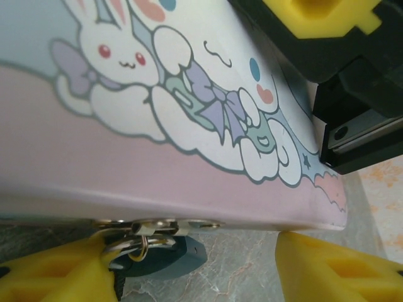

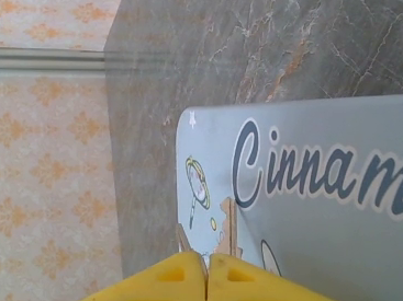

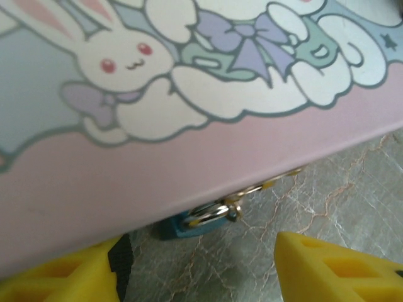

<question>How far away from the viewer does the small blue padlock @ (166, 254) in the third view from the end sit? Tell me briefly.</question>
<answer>That's 0.082 meters.</answer>
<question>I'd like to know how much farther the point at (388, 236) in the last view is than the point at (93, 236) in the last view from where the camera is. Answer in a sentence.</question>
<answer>The point at (388, 236) in the last view is 0.116 meters farther back.</answer>
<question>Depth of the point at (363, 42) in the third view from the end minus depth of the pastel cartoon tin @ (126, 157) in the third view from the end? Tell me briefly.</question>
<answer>It's 0.022 meters farther away.</answer>
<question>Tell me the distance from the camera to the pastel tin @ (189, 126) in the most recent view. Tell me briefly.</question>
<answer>That's 0.037 meters.</answer>
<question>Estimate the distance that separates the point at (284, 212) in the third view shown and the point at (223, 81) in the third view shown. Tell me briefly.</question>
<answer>The distance is about 0.103 meters.</answer>
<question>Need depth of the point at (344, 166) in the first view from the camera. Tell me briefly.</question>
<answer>0.091 meters, roughly.</answer>
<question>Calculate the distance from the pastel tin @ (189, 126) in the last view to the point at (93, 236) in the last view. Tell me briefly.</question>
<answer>The distance is about 0.019 meters.</answer>
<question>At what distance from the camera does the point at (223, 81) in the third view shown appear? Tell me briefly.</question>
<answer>Approximately 0.041 meters.</answer>
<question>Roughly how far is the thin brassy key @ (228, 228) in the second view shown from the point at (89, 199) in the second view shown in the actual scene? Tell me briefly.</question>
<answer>Somewhere around 0.638 meters.</answer>
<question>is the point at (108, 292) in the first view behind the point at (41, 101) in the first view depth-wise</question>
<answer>yes</answer>
